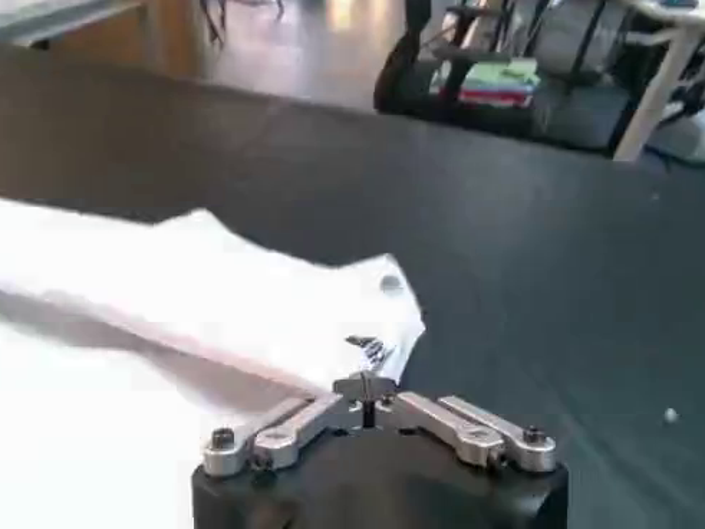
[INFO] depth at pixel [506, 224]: 434 mm
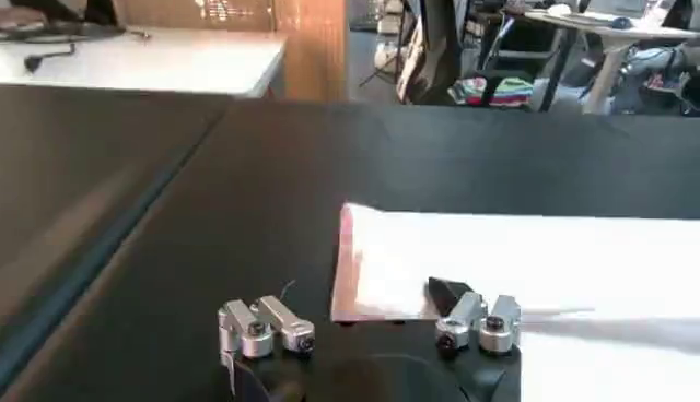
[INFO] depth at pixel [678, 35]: 1403 mm
